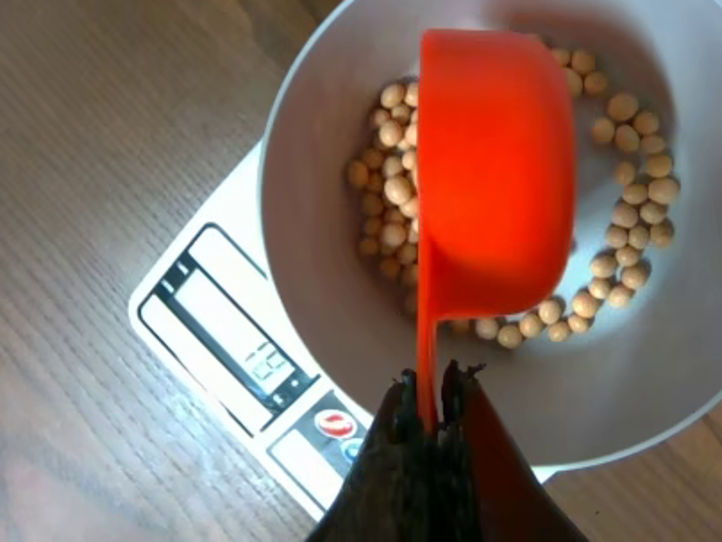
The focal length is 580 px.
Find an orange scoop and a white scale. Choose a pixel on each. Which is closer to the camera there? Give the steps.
Orange scoop: pixel (497, 129), depth ≈ 10.3 cm
White scale: pixel (206, 312), depth ≈ 21.4 cm
Depths: 10.3 < 21.4
Closer to the camera: orange scoop
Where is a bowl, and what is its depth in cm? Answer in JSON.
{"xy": [599, 392], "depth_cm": 14.7}
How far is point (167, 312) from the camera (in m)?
0.22
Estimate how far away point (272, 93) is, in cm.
21.9
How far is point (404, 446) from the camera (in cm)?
7.5
